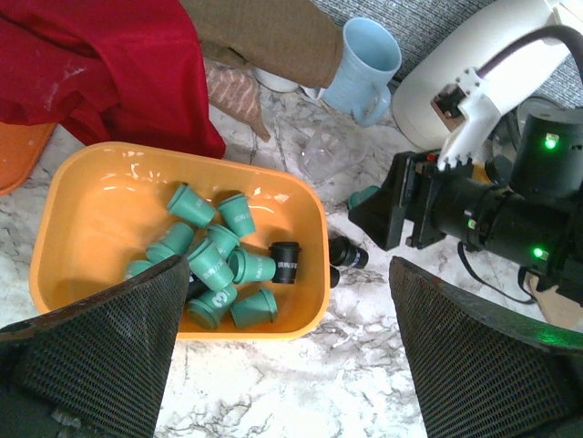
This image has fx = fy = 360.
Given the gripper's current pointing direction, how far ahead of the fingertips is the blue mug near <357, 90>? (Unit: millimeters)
Depth-wise, along the approach, the blue mug near <357, 90> lies in front of the fingers by 348 millimeters.
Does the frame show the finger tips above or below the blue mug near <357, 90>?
The finger tips appear below the blue mug near <357, 90> in the frame.
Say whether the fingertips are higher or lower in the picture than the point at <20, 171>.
In the picture, the fingertips appear lower than the point at <20, 171>.
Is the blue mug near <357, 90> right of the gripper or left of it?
From the hand's current position, the blue mug near <357, 90> is to the right.
